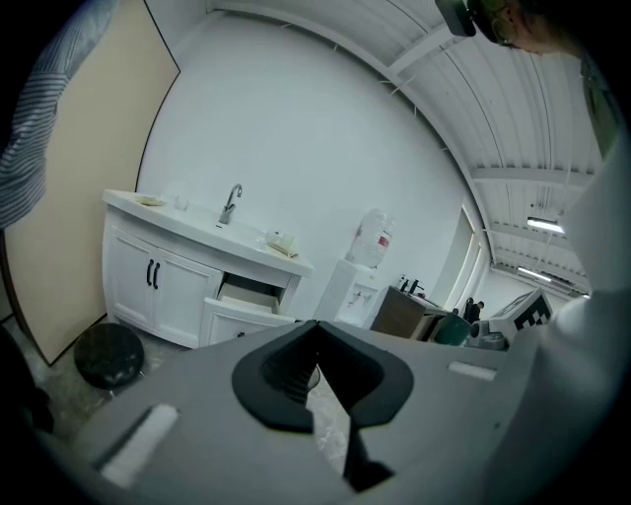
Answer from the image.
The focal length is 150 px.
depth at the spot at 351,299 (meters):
1.02
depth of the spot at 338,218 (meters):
1.16
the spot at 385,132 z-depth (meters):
1.13
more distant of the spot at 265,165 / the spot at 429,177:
spot at 429,177
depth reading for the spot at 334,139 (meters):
1.00
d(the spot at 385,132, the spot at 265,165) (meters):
1.18
